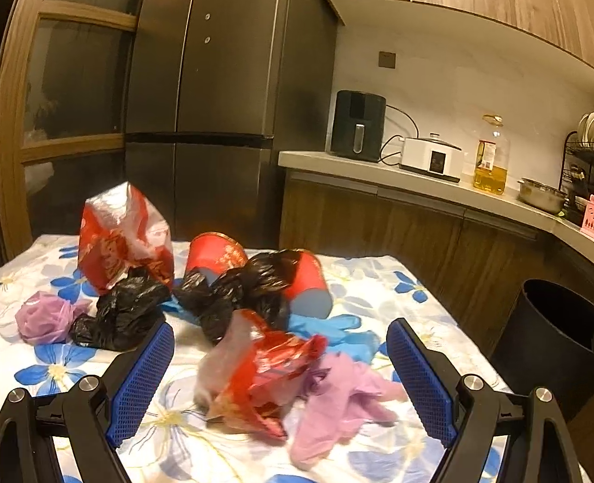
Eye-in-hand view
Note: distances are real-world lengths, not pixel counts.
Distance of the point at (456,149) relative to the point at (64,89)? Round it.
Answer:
62 inches.
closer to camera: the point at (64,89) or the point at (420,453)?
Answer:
The point at (420,453).
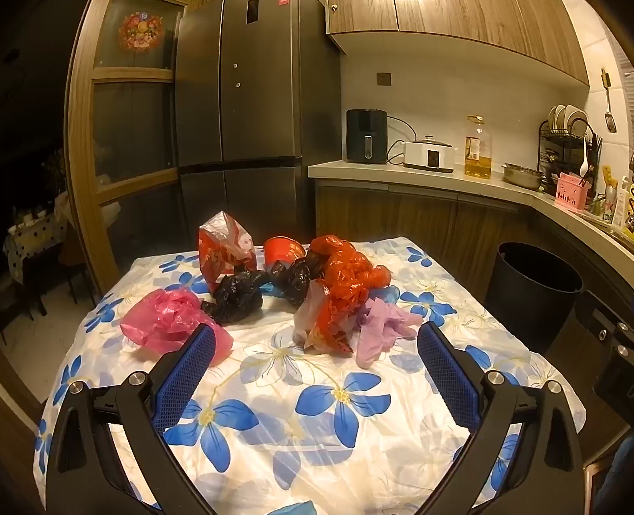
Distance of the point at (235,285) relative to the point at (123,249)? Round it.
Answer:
42 inches.
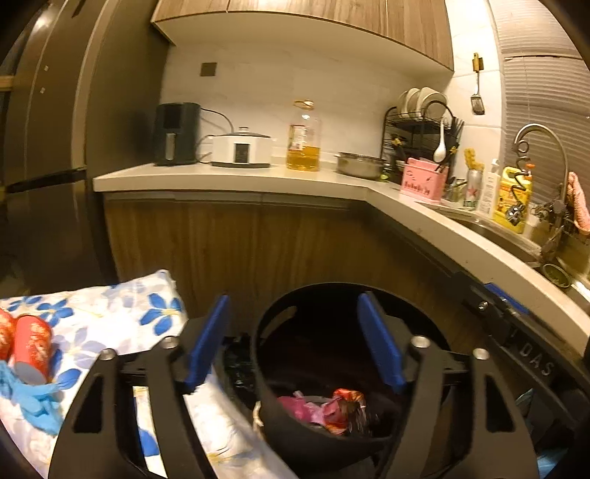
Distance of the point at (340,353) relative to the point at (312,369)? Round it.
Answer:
2 inches.
